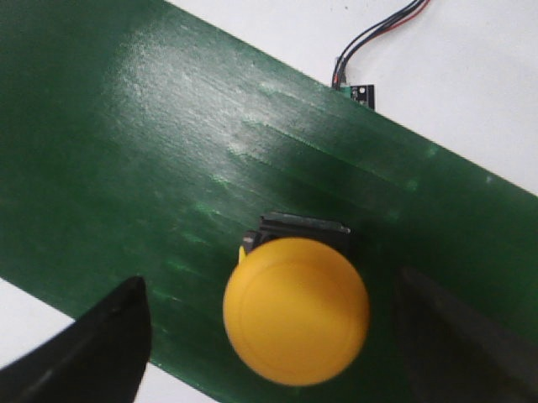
[request] How far must I push the gripper forward so the fingertips line up with the green conveyor belt at [154, 132], in centimetres?
[reply] About 8.3 centimeters
[request] how far is the yellow mushroom-cap button at [298, 306] off the gripper centerline, left or right, in centimetres?
[reply] 0.5 centimeters to the right
[request] The yellow mushroom-cap button at [298, 306] is how far from the camera, in centimetres?
[reply] About 10.6 centimeters
[request] Should the arm shift up or down, in the image from its camera, to be aimed at the green conveyor belt at [154, 132]?
[reply] Up
